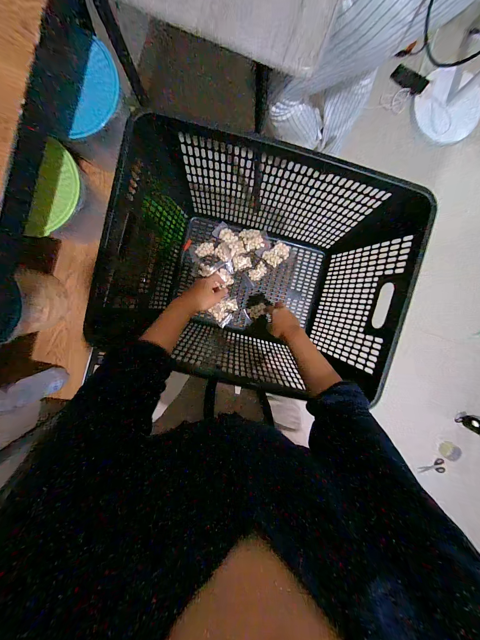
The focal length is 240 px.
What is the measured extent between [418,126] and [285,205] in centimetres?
128.3

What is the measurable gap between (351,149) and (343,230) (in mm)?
1318

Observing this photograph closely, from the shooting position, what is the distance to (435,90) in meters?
1.162

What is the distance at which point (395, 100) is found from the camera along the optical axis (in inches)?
48.98

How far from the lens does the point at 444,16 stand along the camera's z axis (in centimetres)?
105.6

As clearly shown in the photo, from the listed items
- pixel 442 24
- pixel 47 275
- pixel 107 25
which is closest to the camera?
pixel 107 25

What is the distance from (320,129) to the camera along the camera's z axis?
2.984 ft

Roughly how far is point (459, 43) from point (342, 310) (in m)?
1.563

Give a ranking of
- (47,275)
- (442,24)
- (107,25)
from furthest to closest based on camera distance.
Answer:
(442,24) > (47,275) > (107,25)

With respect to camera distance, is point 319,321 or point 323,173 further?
point 319,321

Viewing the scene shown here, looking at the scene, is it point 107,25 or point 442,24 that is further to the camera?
point 442,24

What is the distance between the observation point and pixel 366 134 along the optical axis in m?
1.410

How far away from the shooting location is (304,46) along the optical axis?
0.432 metres

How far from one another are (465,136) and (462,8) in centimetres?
49.2

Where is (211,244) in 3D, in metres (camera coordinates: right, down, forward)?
(-0.085, -0.224, 0.705)

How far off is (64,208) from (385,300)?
69.4 centimetres

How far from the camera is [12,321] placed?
1.720 ft

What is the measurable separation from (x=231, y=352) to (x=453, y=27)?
179.9 cm

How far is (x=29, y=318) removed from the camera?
57.8 cm

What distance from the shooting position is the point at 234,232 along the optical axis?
0.710m

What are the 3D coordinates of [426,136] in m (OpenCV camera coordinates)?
(0.987, -0.969, 1.252)

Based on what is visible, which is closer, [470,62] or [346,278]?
[346,278]

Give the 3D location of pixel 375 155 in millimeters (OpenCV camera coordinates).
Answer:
(829, -1009, 1446)
